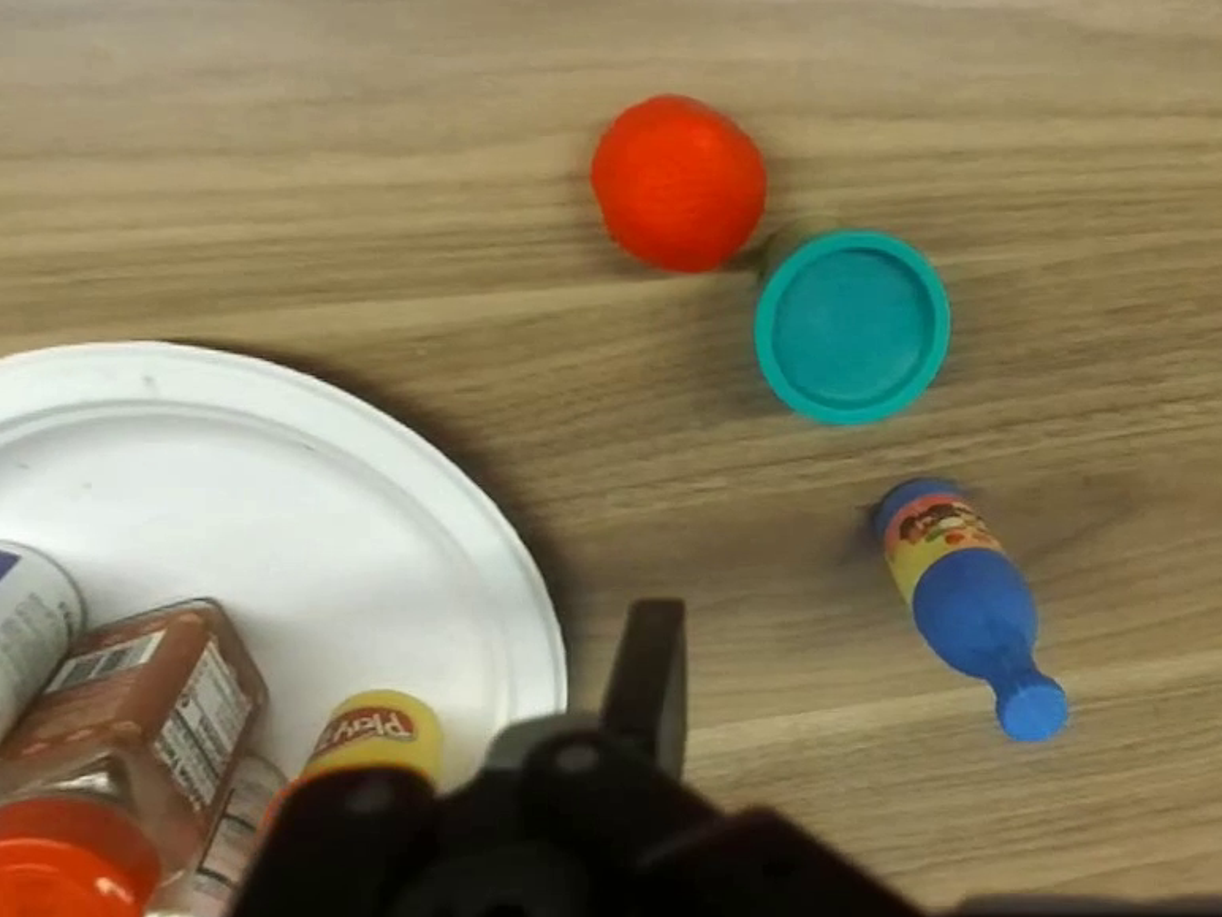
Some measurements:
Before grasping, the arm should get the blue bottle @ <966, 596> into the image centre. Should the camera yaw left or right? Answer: Right.
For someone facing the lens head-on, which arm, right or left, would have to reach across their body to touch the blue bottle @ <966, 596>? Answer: Right.
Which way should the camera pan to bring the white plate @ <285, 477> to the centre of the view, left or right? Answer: Left.
